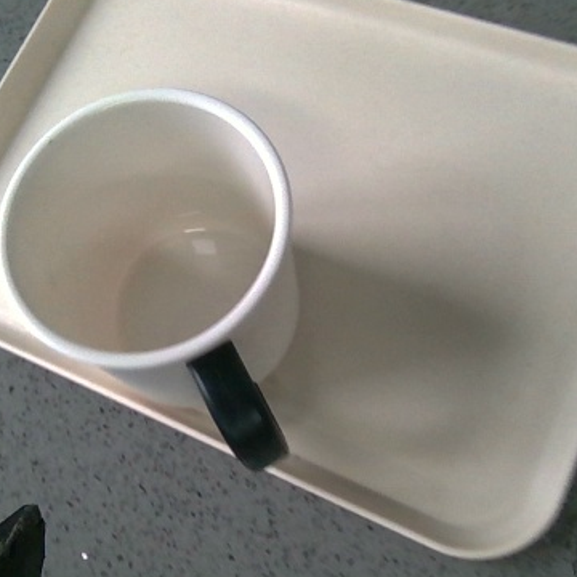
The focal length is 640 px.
In image coordinates, the gripper lies on the following side of the plate located at column 497, row 233: left.
With the camera unmoved, the horizontal direction the empty mug must move in to be centred is right.
